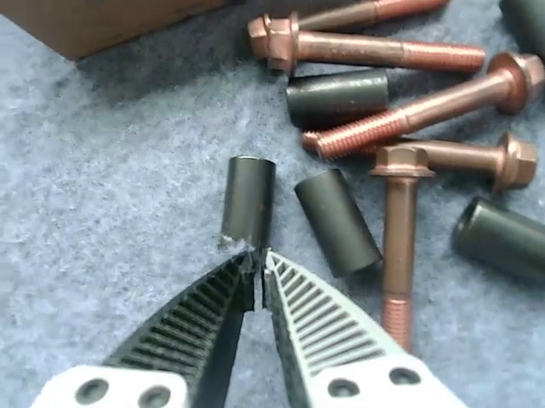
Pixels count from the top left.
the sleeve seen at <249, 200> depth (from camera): 13.2 cm.
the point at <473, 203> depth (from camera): 12.3 cm.
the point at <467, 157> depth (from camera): 12.2 cm.
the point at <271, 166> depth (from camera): 13.5 cm.
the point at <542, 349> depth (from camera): 12.1 cm.
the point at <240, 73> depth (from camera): 15.5 cm.
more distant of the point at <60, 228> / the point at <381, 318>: The point at <60, 228>.
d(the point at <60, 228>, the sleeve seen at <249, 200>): 8.8 cm.
